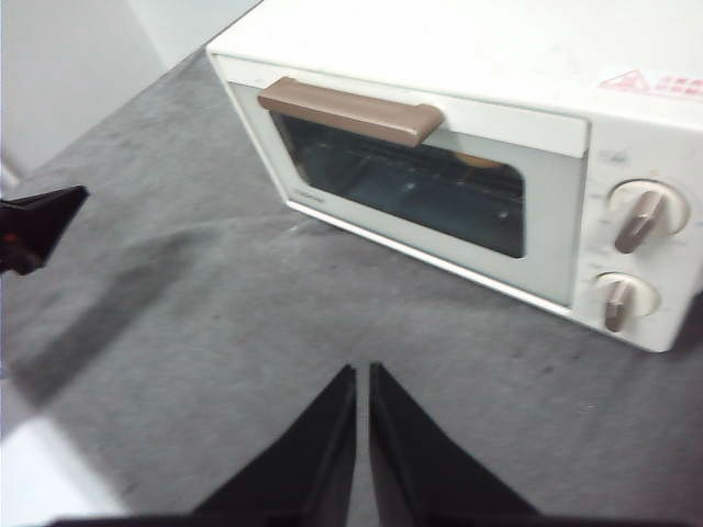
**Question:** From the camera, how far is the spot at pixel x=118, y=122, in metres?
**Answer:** About 0.789 m.

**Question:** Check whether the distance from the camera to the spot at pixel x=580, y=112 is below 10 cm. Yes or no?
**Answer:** No.

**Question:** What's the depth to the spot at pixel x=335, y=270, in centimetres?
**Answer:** About 47.9 cm.

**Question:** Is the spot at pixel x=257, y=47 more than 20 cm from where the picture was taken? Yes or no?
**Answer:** Yes.

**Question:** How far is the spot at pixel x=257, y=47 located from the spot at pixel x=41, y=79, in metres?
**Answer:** About 1.183 m.

